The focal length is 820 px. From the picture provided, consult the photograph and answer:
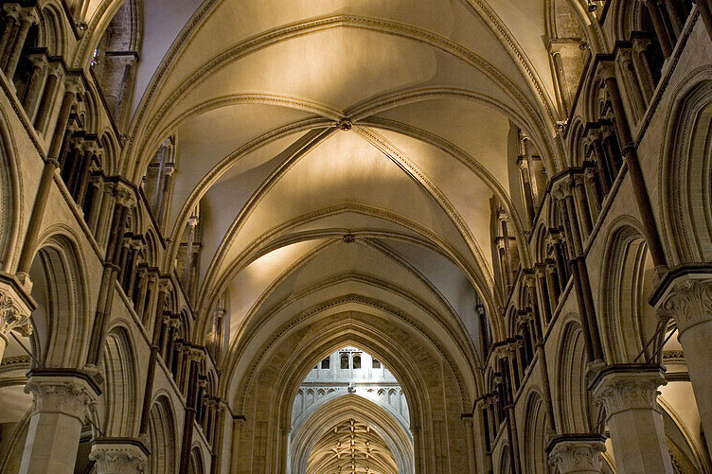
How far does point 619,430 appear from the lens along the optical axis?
1260 centimetres

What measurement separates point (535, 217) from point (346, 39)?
639 cm

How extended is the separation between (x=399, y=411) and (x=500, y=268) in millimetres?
16079

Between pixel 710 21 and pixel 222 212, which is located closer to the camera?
pixel 710 21

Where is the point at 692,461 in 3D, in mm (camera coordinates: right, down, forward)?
(10194, 6794, 24439)

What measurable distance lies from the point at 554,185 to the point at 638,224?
4.37 meters

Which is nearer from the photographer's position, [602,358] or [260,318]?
[602,358]

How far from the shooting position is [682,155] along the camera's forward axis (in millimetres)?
10978

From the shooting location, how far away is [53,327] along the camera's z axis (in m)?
13.7

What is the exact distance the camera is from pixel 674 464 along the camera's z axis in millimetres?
24945

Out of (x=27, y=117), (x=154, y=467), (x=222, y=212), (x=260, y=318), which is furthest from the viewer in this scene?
(x=260, y=318)

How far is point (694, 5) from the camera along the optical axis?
9.92 metres

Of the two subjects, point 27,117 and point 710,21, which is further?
point 27,117

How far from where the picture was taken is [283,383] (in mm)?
30767

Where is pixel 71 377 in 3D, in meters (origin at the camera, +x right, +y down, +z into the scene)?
(-4.54, 2.25, 13.11)

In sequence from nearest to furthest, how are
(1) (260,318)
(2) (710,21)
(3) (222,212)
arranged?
(2) (710,21), (3) (222,212), (1) (260,318)

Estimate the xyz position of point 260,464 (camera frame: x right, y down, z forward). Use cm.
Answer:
(-334, 799, 2869)

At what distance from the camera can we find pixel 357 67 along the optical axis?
832 inches

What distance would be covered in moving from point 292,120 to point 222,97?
2824mm

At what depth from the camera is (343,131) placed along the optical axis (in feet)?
76.2

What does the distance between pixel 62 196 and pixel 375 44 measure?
31.6ft

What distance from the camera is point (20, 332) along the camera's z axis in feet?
36.9

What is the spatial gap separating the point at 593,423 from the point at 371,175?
36.2 ft
